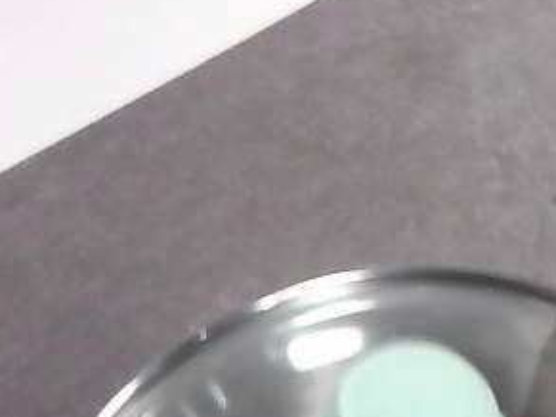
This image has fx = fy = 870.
The nearer to the camera, of the surface at (415, 119) and the surface at (302, 261), is the surface at (302, 261).
The nearer to the camera, of the surface at (432, 280) and the surface at (33, 98), is the surface at (432, 280).
The nearer to the camera, of the surface at (60, 180) and the surface at (64, 395), is the surface at (64, 395).
Relative to the camera, the surface at (535, 184) sits at a depth of 0.496 meters.
